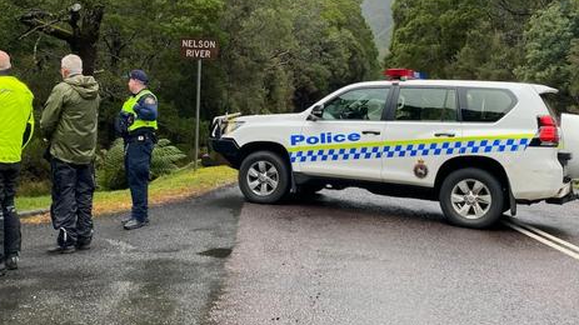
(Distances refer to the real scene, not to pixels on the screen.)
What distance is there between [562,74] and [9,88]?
30222 mm

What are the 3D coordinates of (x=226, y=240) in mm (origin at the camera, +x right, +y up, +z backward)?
(-729, -910, -7641)

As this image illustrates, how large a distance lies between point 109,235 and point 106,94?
18.0 meters

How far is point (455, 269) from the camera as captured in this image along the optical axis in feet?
22.1

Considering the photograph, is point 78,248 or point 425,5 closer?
point 78,248

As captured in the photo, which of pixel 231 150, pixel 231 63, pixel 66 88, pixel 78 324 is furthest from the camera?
pixel 231 63

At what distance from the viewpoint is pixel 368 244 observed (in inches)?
304

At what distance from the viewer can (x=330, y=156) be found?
31.8 feet

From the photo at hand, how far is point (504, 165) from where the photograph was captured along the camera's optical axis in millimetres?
8637

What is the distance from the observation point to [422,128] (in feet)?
30.0

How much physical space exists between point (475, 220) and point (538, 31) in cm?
2817

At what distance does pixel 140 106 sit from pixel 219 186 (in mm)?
4683

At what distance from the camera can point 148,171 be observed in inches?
323

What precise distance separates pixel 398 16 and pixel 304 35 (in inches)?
595

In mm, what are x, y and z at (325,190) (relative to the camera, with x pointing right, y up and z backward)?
(664, -521, -12264)

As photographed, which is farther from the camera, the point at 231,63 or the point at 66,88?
the point at 231,63

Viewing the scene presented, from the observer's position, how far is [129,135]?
808 cm

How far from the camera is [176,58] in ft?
98.3

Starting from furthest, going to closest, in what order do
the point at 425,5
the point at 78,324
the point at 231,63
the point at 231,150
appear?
the point at 425,5, the point at 231,63, the point at 231,150, the point at 78,324

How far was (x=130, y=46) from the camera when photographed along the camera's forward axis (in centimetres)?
2786

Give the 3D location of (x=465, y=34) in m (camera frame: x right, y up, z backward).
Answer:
(13.04, 9.50, -50.25)

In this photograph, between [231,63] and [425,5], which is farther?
[425,5]

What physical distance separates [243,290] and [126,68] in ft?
75.7
